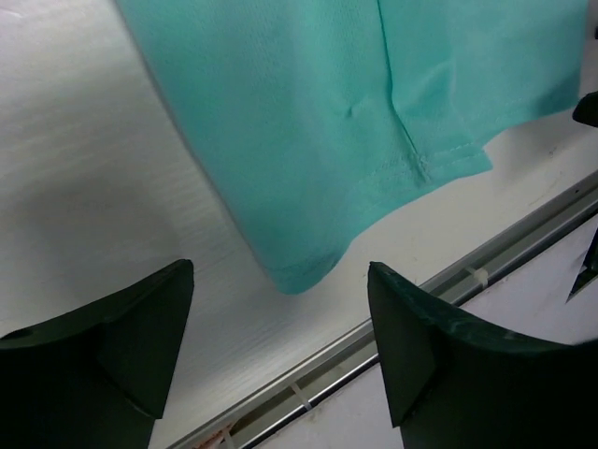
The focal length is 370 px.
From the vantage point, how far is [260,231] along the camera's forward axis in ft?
0.524

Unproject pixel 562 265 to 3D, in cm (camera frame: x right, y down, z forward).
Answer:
(24.0, 3.3, 32.1)

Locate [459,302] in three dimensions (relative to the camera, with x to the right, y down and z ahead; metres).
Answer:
(0.122, 0.054, 0.267)

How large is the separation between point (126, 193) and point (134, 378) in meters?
0.065

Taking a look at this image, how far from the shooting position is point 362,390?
25.4cm

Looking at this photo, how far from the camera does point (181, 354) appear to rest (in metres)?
0.174

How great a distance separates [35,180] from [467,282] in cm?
26.7

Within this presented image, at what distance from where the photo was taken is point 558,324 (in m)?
0.388

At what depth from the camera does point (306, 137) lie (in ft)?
0.492

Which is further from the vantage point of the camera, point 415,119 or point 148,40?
point 415,119

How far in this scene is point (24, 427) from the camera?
0.205 ft

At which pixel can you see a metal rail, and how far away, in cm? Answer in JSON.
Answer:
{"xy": [467, 281], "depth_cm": 26.9}

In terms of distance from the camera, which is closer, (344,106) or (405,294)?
(405,294)

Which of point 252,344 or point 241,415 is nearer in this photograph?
point 252,344

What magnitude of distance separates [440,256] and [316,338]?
97 millimetres

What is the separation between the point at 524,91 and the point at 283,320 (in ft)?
0.594

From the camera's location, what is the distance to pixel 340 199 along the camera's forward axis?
171 millimetres

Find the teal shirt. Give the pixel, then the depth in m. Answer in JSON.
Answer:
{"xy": [374, 94], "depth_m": 0.154}

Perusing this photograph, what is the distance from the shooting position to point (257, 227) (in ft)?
0.519
